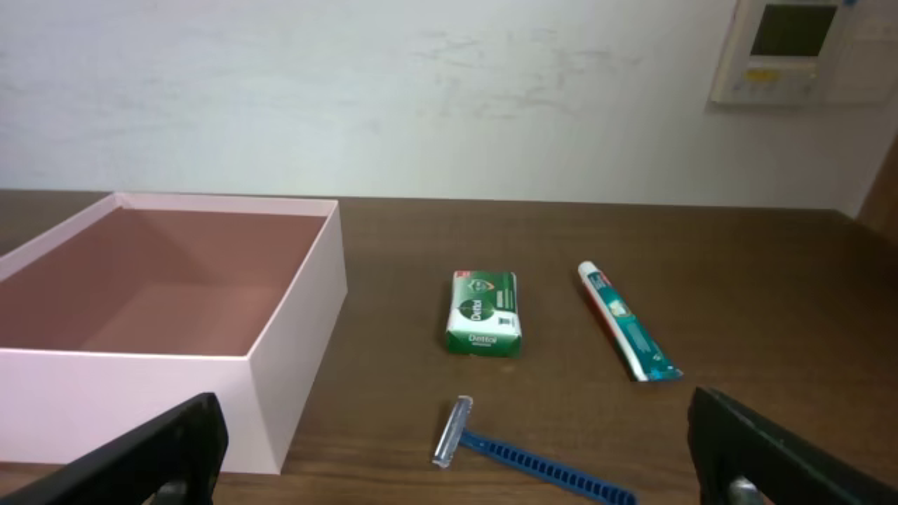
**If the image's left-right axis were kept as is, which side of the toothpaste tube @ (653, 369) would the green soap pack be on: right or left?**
left

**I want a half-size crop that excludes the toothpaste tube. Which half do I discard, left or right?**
right

